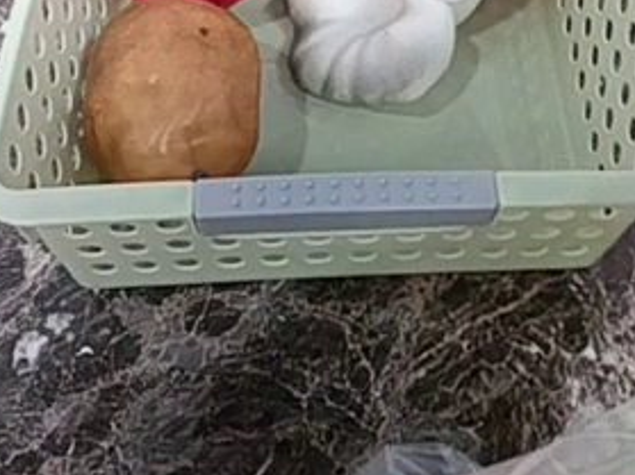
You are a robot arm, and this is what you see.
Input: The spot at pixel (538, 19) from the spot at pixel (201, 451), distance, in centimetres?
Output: 23.2
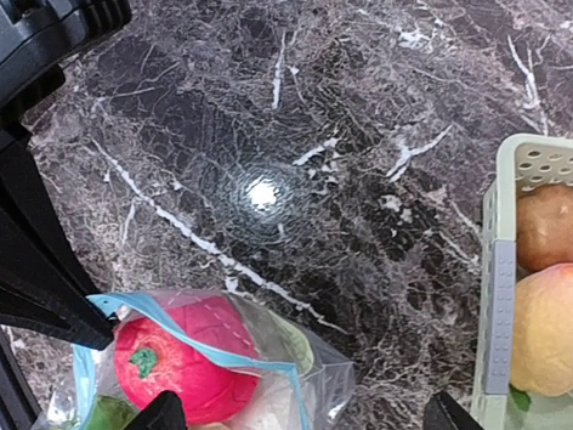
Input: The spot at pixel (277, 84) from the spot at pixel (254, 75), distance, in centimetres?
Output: 2.4
